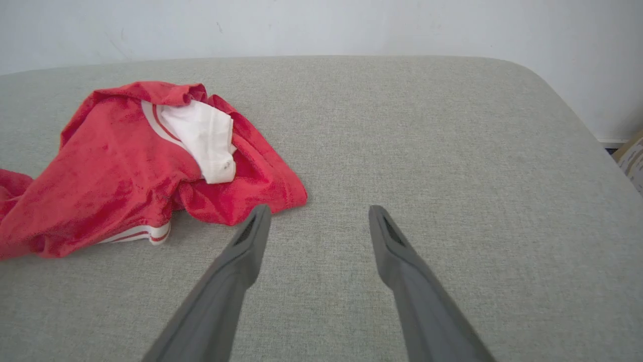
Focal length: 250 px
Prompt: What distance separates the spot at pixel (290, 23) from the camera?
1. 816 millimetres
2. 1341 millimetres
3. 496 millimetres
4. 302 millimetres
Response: 3

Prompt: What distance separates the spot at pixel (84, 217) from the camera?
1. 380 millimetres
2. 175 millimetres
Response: 2

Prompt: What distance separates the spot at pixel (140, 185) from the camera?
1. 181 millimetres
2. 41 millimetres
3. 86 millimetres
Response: 1

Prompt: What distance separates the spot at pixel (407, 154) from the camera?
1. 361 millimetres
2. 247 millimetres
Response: 2

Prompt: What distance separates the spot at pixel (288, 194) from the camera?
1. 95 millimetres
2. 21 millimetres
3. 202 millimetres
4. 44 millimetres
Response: 3

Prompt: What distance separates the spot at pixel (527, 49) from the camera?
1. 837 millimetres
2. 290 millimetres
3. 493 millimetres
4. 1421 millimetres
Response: 3

